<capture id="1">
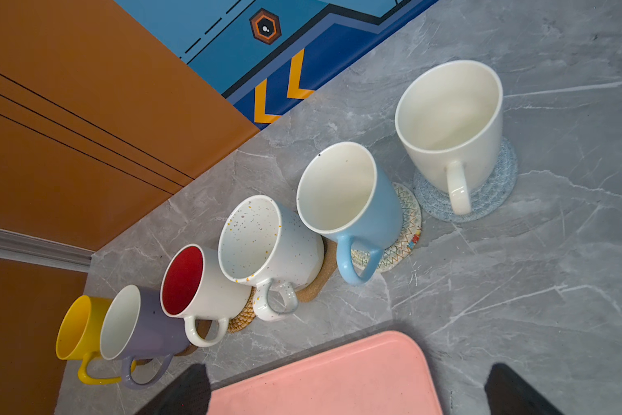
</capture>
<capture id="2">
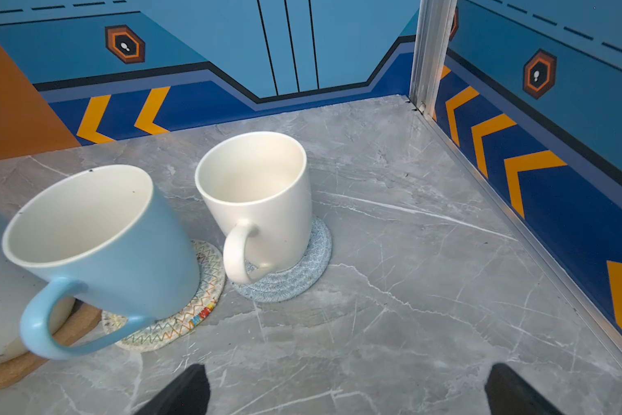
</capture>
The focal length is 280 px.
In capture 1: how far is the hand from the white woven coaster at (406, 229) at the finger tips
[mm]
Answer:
~229 mm
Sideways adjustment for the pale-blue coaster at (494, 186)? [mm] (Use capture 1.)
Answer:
Right by 149 mm
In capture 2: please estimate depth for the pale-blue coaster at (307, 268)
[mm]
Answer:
~270 mm
